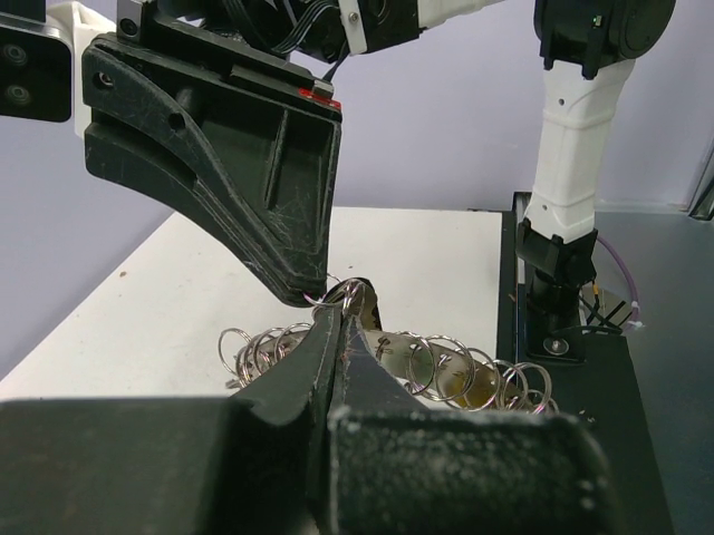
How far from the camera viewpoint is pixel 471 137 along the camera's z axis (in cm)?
79.8

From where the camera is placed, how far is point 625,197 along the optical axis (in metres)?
0.79

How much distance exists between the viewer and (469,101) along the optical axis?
0.76m

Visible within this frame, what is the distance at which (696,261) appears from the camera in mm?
654

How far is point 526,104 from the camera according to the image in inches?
29.02

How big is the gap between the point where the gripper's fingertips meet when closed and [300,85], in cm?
10.6

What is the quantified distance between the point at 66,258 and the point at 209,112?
731mm

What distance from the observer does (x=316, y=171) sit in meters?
0.18

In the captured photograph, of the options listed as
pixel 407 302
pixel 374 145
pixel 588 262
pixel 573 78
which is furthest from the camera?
pixel 374 145

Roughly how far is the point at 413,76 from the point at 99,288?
67.5 cm

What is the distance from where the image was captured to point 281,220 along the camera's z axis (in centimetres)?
15.7

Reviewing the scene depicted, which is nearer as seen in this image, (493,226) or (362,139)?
(493,226)

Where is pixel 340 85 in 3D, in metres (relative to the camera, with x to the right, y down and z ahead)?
(-0.026, -0.342, 0.798)

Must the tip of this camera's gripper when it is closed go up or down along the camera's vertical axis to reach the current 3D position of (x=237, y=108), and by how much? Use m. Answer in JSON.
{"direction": "up", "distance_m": 0.082}

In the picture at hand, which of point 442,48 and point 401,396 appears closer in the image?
point 401,396

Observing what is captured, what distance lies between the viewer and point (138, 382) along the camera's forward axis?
0.61 metres

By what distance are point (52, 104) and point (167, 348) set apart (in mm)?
514

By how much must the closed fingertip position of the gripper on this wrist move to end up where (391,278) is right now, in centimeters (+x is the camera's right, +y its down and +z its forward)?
(6.4, -0.8, 56.4)

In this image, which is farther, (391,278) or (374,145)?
(374,145)

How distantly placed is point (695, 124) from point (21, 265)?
1.09 meters

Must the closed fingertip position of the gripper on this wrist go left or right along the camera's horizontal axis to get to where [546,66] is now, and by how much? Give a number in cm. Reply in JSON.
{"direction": "right", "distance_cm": 18.6}

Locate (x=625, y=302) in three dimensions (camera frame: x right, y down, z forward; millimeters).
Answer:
(377, 42, 606)

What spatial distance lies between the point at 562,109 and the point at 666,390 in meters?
0.34

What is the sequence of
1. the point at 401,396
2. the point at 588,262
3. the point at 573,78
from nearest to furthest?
the point at 401,396, the point at 573,78, the point at 588,262

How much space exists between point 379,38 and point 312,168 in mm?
149

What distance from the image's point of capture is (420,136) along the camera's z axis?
32.34 inches

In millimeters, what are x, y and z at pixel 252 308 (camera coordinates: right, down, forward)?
(-163, 57, 699)
